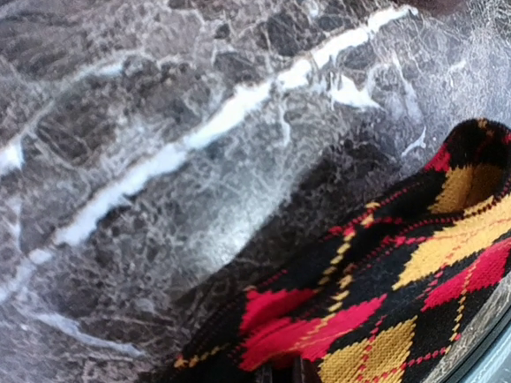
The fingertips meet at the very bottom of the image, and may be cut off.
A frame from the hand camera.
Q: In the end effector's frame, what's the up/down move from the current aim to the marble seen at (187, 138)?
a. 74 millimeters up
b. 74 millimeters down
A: a
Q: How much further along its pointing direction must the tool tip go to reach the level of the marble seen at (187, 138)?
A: 9 millimeters
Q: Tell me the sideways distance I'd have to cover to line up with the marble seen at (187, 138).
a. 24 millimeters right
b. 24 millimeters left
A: b
